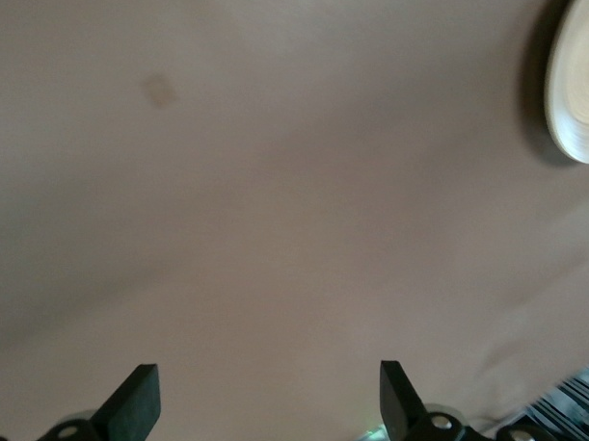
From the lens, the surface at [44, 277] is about 391 millimetres away.
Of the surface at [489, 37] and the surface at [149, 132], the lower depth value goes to the surface at [149, 132].
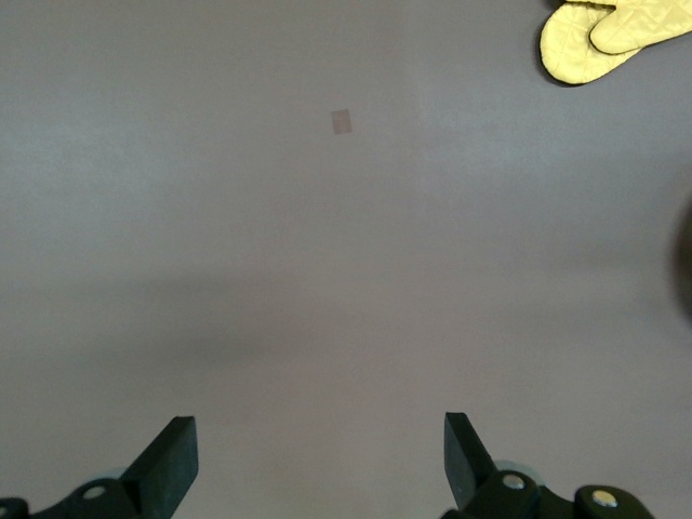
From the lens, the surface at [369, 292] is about 582 millimetres away.
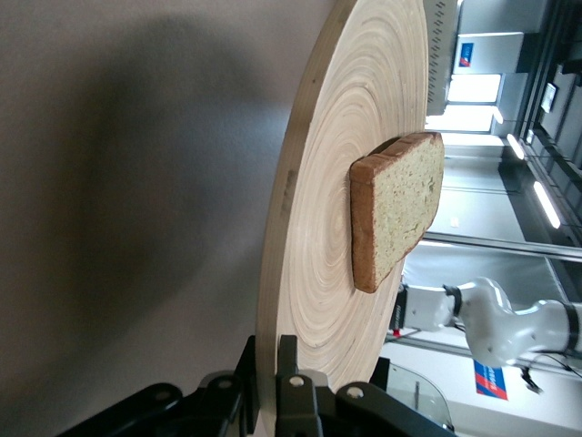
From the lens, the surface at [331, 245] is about 229 millimetres away.
